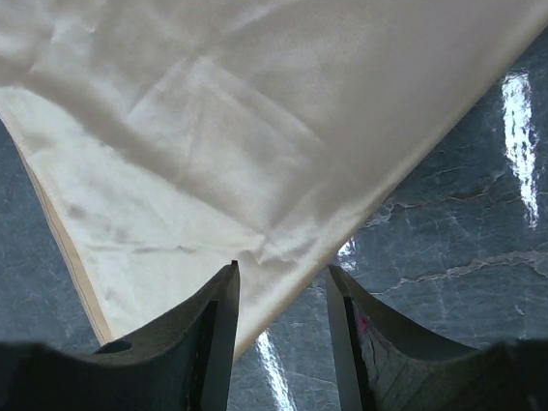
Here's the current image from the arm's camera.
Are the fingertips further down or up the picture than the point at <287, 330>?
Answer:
up
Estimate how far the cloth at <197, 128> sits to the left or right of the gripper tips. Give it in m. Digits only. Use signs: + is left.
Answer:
+0.046
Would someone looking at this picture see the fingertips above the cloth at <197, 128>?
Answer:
no
